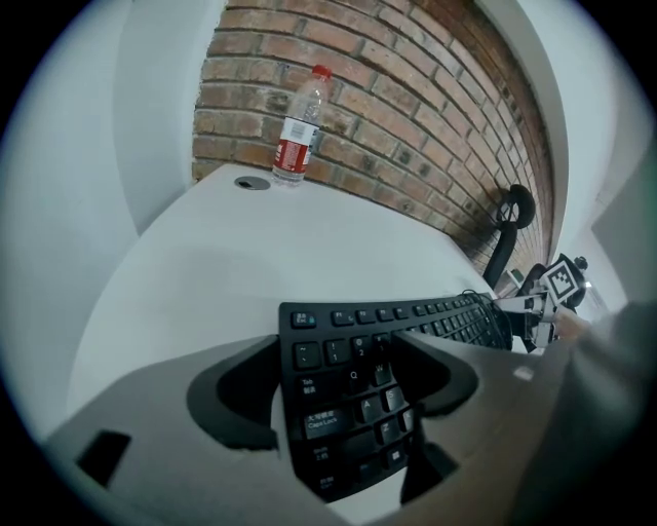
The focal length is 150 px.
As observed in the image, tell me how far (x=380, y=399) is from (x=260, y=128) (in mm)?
443

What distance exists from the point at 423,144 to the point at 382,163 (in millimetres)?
127

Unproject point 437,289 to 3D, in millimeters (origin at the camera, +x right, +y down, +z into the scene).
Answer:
(179, 48, 235)

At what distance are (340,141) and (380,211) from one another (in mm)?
198

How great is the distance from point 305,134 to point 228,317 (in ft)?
0.916

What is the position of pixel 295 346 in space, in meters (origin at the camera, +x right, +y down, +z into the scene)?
(-0.022, 0.050, 0.083)

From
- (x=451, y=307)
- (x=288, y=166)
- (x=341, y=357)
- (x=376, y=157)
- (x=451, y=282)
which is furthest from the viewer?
(x=376, y=157)

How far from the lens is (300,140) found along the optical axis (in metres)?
0.218

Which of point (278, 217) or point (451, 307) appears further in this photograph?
point (278, 217)

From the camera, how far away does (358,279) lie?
0.181 m

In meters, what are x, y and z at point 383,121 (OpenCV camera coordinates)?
(0.113, -0.314, 0.270)

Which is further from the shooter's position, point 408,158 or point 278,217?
point 408,158

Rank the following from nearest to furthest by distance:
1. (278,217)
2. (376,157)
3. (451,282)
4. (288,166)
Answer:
(278,217) < (288,166) < (451,282) < (376,157)

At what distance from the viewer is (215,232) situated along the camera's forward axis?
147 mm

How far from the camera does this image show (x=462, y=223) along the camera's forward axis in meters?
0.528

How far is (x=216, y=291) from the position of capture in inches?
4.28

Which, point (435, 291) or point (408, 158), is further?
point (408, 158)

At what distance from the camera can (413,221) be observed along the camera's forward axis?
457mm

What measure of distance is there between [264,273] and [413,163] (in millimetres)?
443

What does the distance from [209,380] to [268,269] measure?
114 millimetres

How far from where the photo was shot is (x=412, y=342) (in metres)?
0.067

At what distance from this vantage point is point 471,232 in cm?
57.7

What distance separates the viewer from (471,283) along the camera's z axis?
1.073ft
